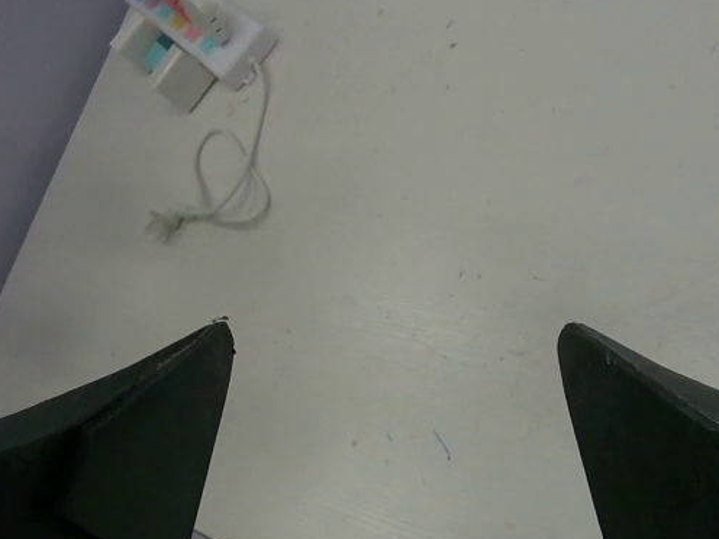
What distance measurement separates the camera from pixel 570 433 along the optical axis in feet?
1.24

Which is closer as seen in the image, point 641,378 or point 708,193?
point 641,378

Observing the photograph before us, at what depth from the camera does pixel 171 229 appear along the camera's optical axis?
65.2cm

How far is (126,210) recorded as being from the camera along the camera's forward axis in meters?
0.71

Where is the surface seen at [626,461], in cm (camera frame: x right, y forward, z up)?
(5.0, 10.2, -3.6)

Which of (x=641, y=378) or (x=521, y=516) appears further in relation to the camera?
(x=521, y=516)

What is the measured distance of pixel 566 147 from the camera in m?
0.45

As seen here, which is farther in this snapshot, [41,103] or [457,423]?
[41,103]

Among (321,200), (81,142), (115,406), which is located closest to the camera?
(115,406)

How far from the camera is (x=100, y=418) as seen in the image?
8.8cm

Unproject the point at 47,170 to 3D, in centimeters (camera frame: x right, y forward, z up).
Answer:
(-44.7, 84.5, 14.3)

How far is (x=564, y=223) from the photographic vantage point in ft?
1.40

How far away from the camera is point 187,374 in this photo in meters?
0.12

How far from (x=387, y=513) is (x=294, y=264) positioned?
0.781 feet

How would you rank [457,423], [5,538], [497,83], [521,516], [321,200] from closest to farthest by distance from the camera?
1. [5,538]
2. [521,516]
3. [457,423]
4. [497,83]
5. [321,200]

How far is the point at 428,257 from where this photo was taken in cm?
47.6

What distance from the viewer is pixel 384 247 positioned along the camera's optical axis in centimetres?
50.1

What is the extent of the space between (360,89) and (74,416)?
0.53m

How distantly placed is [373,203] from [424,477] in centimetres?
24.0

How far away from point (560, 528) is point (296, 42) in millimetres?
553

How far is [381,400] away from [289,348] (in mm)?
107

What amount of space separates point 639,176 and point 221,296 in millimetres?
398

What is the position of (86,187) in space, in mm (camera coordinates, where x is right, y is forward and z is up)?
(-356, 768, 107)
